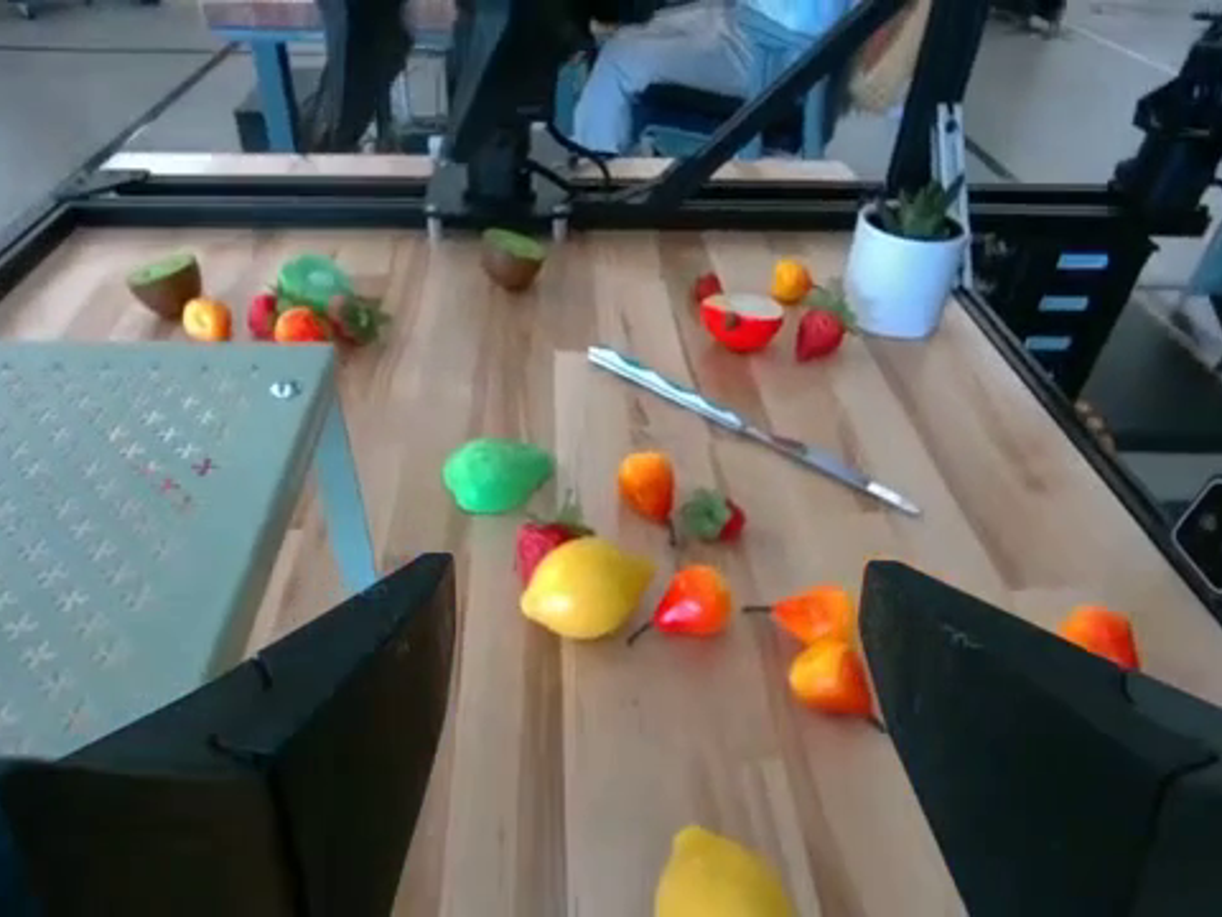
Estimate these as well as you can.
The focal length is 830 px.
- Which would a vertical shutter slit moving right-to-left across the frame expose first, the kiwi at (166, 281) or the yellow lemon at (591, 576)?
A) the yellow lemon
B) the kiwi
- A
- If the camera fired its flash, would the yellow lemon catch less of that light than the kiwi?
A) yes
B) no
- B
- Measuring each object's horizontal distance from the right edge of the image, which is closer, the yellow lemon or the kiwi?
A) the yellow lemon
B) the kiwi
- A
